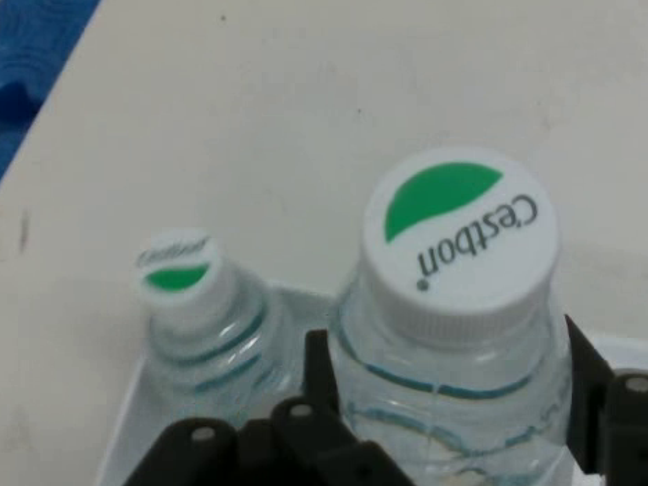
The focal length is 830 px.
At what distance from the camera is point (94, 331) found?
484mm

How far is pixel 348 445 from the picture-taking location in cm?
13.2

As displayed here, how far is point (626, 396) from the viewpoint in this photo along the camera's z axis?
14.7cm

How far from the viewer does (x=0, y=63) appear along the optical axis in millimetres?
675

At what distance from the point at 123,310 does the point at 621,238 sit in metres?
0.286

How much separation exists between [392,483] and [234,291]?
178 millimetres

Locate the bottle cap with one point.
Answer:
(461, 237)

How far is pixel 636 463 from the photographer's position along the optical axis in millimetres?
118

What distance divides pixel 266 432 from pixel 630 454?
61mm

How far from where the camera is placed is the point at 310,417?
0.143 m

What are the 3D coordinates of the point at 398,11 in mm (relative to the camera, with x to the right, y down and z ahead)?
(51, -159, 584)

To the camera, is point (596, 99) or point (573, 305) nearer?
point (573, 305)

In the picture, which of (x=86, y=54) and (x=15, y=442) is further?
(x=86, y=54)

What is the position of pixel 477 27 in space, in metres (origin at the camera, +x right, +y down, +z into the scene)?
(0.102, -0.144, 0.567)

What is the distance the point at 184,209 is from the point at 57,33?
0.253 m

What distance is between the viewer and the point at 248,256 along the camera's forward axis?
49.7 centimetres

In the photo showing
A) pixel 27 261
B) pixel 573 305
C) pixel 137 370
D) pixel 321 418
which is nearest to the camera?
pixel 321 418

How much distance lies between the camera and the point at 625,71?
0.531 m
